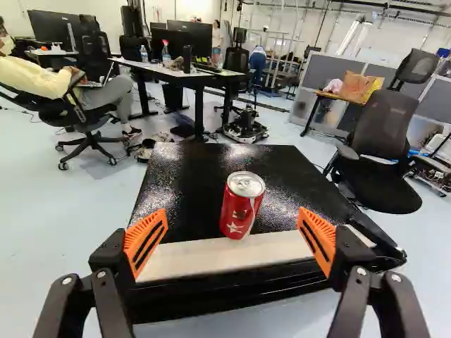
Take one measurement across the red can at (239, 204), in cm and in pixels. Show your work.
Actual size ~ 5.1 cm
Endpoints: (223, 201), (258, 209)
Size in pixels = sqrt((258 - 223)**2 + (209 - 201)**2) = 36 px
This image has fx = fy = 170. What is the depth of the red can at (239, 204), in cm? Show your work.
Depth = focal length * actual size / size in pixels = 170 * 5.1 / 36 = 24.1 cm
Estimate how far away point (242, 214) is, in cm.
24.1
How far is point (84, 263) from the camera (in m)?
0.920
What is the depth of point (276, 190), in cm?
39.8
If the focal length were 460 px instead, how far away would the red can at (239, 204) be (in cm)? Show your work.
Depth = focal length * actual size / size in pixels = 460 * 5.1 / 36 = 65.2 cm
